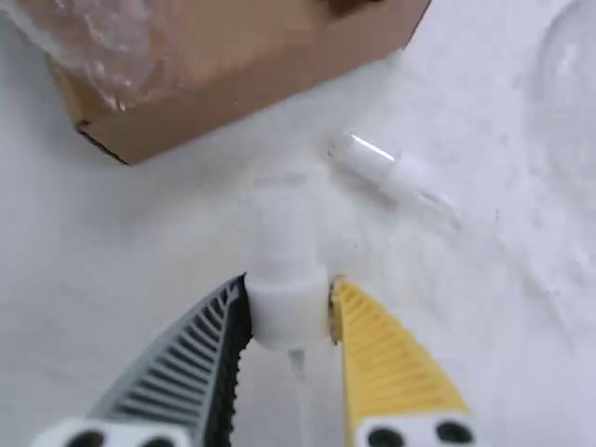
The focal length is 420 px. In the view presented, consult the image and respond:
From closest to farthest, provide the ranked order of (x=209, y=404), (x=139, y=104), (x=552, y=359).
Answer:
(x=209, y=404), (x=139, y=104), (x=552, y=359)

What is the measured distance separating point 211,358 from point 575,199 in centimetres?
20.6

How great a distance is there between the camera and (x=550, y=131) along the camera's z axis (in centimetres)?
22.1

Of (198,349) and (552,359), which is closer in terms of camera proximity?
(198,349)

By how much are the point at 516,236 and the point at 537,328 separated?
0.045 meters

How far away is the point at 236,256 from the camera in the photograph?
0.202m

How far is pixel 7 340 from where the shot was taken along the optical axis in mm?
189

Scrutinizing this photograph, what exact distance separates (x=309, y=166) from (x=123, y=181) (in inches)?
3.60

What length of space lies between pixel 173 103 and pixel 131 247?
0.235 ft

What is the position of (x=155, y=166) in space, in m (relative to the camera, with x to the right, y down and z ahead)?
(-0.070, -0.028, 0.207)

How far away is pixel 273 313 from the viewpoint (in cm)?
11.9

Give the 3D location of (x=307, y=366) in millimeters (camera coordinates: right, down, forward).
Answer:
(4, 66, 195)

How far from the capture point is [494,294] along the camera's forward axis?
206 mm

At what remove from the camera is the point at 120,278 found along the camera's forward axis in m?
0.197

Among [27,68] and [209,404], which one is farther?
[27,68]

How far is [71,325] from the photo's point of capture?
192mm

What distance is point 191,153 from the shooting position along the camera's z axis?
209 mm

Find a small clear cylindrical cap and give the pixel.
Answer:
(386, 168)
